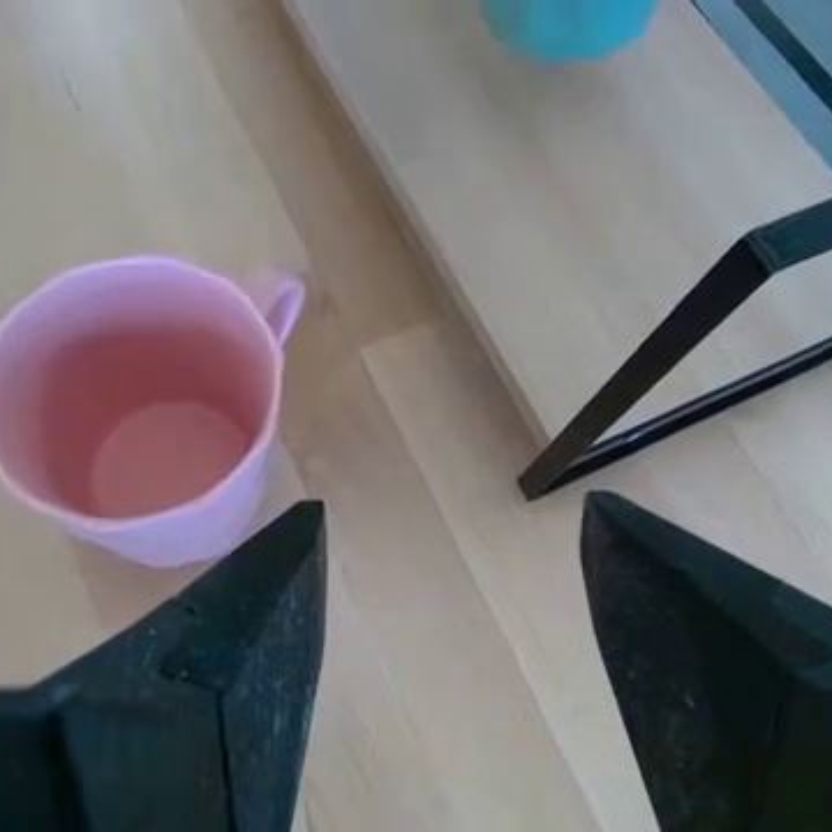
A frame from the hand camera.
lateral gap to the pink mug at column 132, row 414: Left: 0.11 metres.
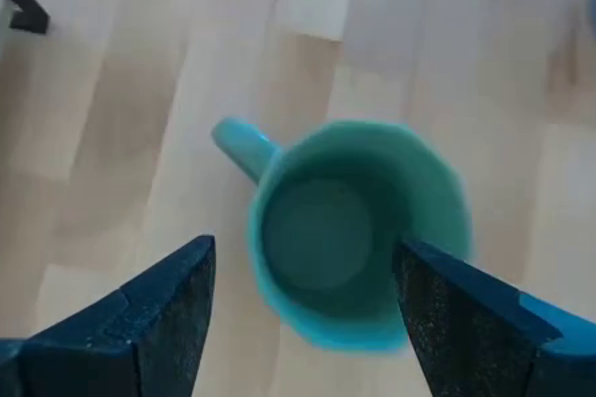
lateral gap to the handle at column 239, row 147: Left: 0.02 metres.
